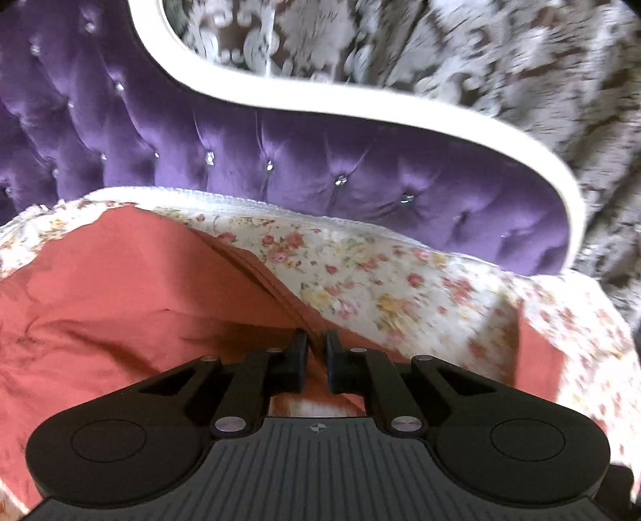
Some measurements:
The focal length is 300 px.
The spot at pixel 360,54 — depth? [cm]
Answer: 32.8 cm
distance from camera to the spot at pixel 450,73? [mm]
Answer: 311 mm
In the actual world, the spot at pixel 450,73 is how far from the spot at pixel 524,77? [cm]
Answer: 14.4 cm
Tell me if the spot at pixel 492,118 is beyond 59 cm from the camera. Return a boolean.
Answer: false
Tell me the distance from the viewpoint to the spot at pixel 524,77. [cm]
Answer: 30.5 cm
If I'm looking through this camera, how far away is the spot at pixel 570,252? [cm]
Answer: 44.9 cm
